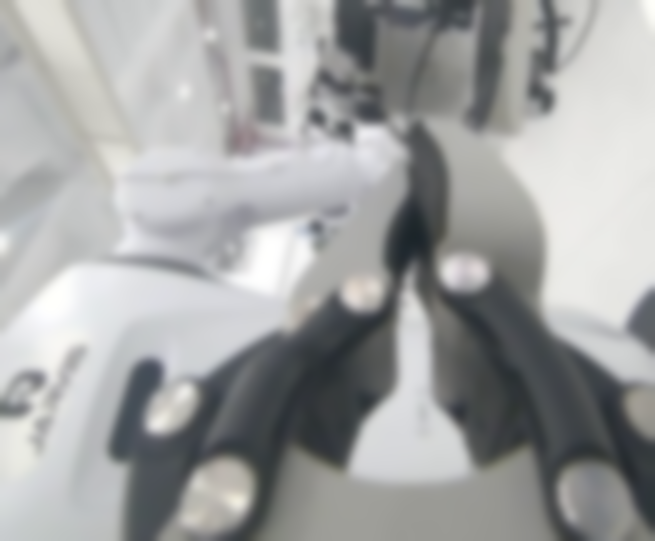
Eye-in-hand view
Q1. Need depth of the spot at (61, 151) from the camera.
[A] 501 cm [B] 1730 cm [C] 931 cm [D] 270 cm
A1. [A] 501 cm

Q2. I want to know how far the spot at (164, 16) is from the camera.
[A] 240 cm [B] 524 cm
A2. [B] 524 cm

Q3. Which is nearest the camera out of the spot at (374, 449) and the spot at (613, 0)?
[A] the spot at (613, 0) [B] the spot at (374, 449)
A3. [B] the spot at (374, 449)

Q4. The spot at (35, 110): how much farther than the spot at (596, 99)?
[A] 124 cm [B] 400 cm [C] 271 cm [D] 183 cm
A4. [C] 271 cm

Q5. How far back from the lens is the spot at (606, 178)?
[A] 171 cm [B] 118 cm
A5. [A] 171 cm

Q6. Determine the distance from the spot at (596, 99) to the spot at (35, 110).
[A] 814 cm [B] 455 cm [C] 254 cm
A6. [B] 455 cm

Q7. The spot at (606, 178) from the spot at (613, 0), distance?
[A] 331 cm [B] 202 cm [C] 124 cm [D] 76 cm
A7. [D] 76 cm

